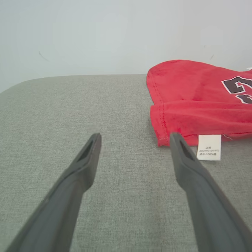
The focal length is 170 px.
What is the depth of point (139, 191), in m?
0.18
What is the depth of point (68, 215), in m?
0.07
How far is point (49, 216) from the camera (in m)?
0.06
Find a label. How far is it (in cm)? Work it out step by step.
Position in the image: (208, 148)
Endpoints: (208, 160), (209, 135)
Apparent size = √((209 − 208)² + (160 − 135)²) = 25 px
Physical size ≈ 3.1 cm
Distance from the camera = focal length × physical size ÷ apparent size = 170 × 3.1 ÷ 25 = 21.1 cm
